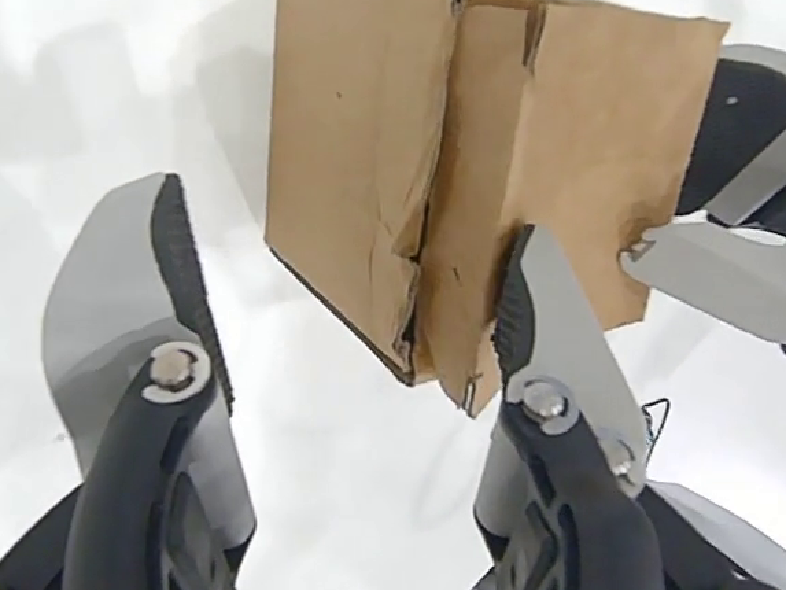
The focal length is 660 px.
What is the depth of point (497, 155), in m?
0.122
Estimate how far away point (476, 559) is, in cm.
33.8
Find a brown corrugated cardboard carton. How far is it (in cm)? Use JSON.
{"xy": [441, 115], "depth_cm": 12.9}
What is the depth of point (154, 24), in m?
0.164
